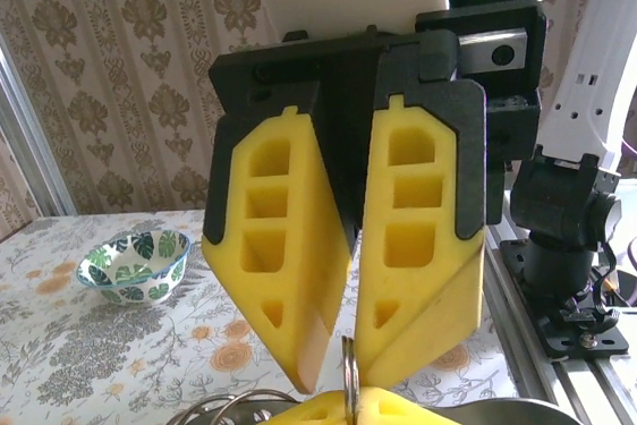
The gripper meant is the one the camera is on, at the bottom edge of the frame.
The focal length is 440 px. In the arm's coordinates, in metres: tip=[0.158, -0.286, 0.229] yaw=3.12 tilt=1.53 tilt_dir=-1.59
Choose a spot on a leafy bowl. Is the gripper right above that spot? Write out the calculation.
Leafy bowl: at (134, 281)
Going straight down, the gripper lands at: (354, 412)
Error right in the image: about -0.239 m
Error up in the image: about 0.319 m
Image right, in the arm's axes = (cos(yaw), sin(yaw)) = (cos(3.12), sin(3.12)) = (-1.000, 0.022)
Image up, in the arm's axes = (-sin(yaw), cos(yaw)) = (-0.022, -1.000)
Move = error right * image right + error up * image up = -0.239 * (-1.000, 0.022) + 0.319 * (-0.022, -1.000) = (0.232, -0.324) m
Target = tip + move = (0.158, -0.286) + (0.232, -0.324) = (0.390, -0.610) m
Length of the move = sqrt(0.232^2 + (-0.324)^2) = 0.398 m
Lined up (within 0.02 m)? 0.398 >= 0.02, so no
